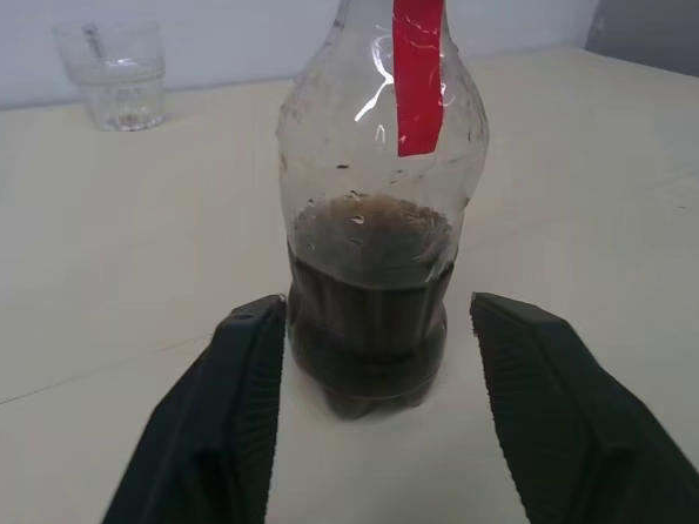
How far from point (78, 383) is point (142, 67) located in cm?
31.2

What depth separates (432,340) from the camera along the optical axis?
0.170m

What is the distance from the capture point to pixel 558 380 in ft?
0.220

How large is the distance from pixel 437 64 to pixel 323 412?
0.411 ft

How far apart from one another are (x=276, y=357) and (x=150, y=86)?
39.6 centimetres

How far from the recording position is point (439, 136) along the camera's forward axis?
0.119 meters

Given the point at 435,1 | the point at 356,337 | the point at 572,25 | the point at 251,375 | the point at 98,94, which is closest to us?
the point at 251,375

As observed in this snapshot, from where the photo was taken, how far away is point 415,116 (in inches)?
4.53

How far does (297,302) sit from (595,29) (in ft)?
2.856

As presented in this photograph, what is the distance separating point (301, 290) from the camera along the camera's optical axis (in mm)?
164

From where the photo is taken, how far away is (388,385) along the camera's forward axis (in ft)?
0.533

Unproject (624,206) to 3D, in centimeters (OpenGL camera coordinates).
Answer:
(18.5, 3.8, -31.1)

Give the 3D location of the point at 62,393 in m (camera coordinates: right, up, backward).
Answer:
(-0.114, -0.052, -0.179)

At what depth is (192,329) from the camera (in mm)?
208

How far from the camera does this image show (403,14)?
105 millimetres

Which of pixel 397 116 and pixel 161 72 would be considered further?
pixel 161 72
